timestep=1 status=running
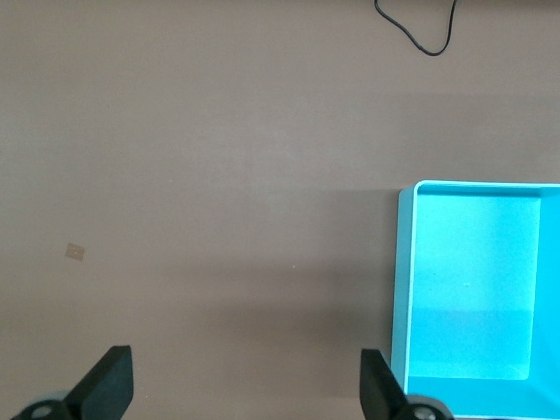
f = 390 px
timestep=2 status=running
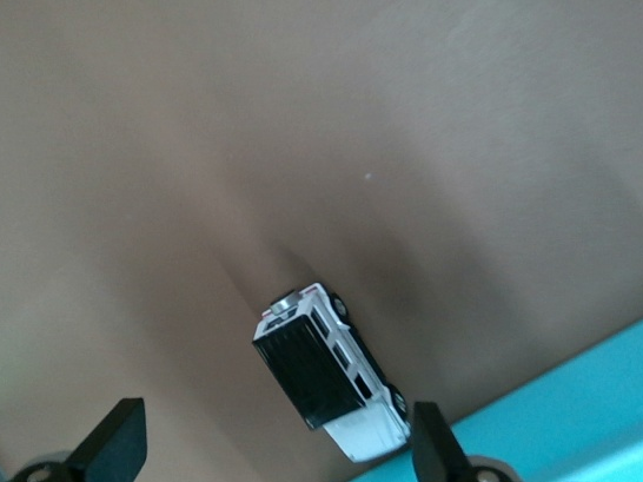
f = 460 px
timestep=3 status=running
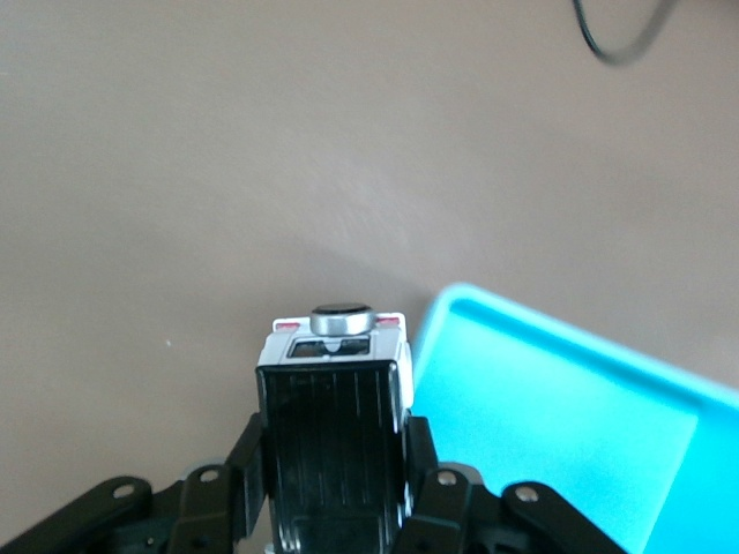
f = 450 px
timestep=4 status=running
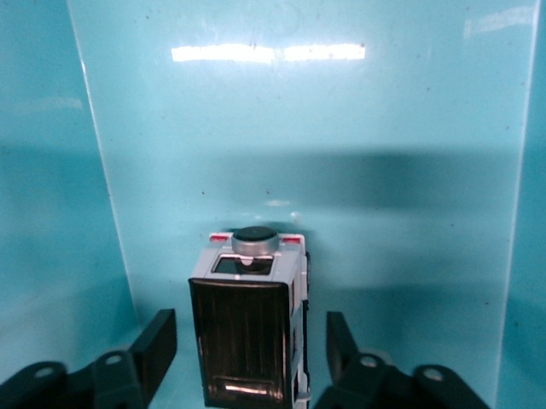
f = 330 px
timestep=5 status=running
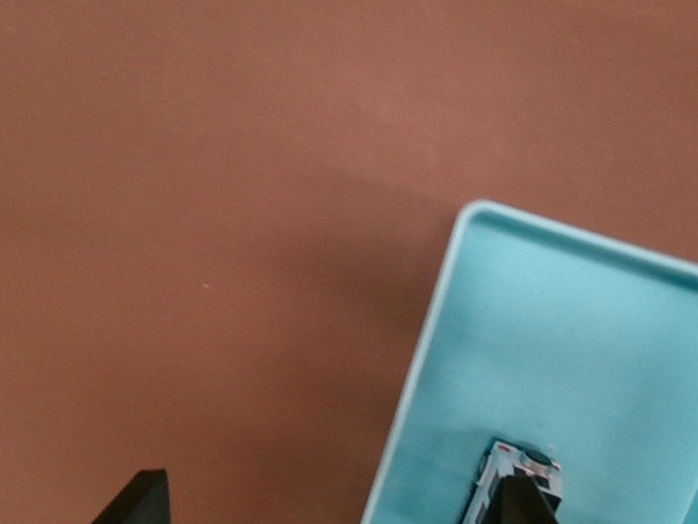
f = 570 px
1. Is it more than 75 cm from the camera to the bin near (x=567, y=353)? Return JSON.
{"estimate": false}
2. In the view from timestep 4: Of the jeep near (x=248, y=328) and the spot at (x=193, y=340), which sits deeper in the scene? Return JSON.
{"estimate": "spot at (x=193, y=340)"}
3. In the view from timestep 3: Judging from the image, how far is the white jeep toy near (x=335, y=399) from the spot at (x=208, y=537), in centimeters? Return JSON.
{"estimate_cm": 5.6}
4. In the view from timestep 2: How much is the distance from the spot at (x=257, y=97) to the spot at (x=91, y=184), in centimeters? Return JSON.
{"estimate_cm": 14.7}
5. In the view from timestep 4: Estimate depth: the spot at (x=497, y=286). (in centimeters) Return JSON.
{"estimate_cm": 17.3}
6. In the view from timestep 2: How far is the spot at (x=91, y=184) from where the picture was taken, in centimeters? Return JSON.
{"estimate_cm": 34.1}
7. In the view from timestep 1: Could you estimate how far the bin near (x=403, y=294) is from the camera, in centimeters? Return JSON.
{"estimate_cm": 55.7}
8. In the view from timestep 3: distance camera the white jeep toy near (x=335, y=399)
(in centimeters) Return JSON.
{"estimate_cm": 13.8}
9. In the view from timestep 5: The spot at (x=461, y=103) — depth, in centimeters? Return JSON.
{"estimate_cm": 39.5}
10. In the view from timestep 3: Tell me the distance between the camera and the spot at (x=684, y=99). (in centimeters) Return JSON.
{"estimate_cm": 33.5}
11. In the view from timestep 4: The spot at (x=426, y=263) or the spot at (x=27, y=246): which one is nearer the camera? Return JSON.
{"estimate": "spot at (x=27, y=246)"}
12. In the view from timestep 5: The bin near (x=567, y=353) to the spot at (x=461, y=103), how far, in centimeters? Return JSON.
{"estimate_cm": 19.3}
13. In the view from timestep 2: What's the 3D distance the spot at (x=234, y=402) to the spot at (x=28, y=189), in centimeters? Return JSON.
{"estimate_cm": 23.4}
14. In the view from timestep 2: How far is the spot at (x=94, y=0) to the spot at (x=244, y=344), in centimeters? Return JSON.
{"estimate_cm": 26.4}
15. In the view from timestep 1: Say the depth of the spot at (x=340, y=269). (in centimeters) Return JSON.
{"estimate_cm": 61.6}
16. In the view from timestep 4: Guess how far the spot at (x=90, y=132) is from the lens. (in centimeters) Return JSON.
{"estimate_cm": 17.9}
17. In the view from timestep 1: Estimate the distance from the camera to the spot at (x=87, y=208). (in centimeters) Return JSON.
{"estimate_cm": 62.0}
